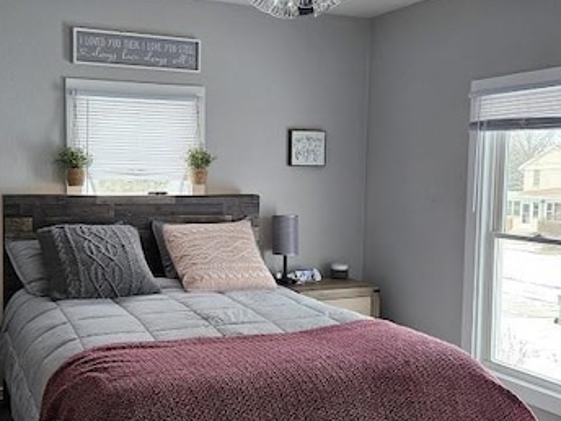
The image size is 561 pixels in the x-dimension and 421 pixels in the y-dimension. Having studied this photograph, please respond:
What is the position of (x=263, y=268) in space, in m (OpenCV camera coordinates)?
(-0.10, 0.33, 3.89)

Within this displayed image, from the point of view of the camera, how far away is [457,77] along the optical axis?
4.24 meters

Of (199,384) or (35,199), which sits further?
(35,199)

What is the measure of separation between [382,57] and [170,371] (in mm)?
3346

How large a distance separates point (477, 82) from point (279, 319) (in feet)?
6.60

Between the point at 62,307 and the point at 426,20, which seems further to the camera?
the point at 426,20

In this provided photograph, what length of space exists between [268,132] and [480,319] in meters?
1.79

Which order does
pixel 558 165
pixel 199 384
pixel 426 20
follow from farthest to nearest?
1. pixel 426 20
2. pixel 558 165
3. pixel 199 384

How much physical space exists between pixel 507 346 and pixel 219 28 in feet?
8.65

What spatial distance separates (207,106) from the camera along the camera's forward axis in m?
4.37

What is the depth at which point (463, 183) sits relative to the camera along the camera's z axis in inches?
165

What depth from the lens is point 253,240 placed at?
4.09m

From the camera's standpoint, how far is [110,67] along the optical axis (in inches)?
159

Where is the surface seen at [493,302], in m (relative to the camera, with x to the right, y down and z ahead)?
(1.24, 0.54, 4.10)

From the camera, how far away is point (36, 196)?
12.3ft

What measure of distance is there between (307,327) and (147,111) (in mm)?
1976

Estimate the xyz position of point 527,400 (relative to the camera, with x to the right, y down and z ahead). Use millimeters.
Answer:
(1327, 1029, 3814)

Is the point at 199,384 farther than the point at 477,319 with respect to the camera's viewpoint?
No

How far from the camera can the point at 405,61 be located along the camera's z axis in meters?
4.65

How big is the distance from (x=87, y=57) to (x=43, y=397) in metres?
2.31

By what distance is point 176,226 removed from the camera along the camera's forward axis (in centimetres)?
396

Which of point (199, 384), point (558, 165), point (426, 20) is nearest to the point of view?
point (199, 384)

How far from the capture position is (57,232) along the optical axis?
351cm
